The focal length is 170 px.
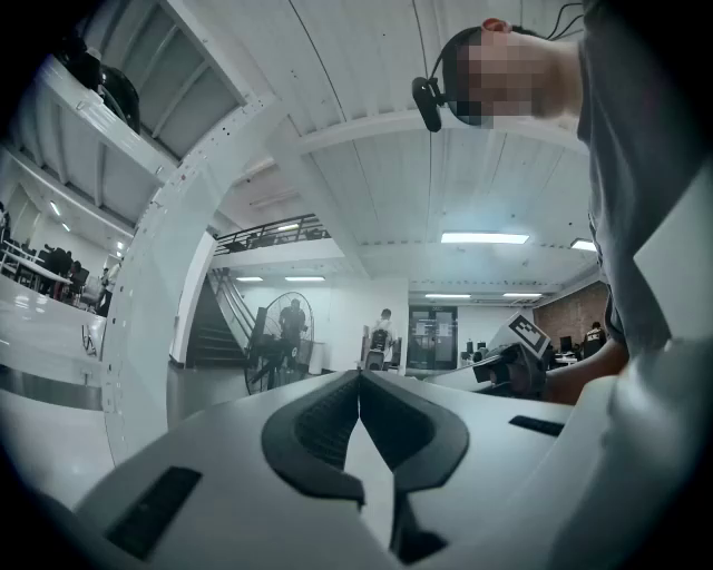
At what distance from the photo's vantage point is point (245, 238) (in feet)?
14.530

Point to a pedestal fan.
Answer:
[287, 336]

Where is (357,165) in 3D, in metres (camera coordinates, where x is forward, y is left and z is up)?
(1.575, -0.016, 1.302)

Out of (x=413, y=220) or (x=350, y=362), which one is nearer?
(x=413, y=220)

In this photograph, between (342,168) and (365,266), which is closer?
(342,168)

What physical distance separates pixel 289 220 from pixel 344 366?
3843mm

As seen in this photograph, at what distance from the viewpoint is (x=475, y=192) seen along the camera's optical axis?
1587 mm

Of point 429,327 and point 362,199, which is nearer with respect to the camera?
point 362,199

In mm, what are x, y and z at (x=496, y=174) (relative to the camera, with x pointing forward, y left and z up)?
(1277, -1505, 1201)

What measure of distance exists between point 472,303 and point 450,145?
17.125 ft

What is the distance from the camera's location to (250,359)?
2992mm

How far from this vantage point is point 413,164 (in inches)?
57.52

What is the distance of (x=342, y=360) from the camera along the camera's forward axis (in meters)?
3.682

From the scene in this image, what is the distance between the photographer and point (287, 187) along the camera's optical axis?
4.580 metres

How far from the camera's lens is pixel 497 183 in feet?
4.493

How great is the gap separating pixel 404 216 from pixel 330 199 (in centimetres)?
106.9

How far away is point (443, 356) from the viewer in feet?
16.497

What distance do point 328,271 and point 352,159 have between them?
3.018m
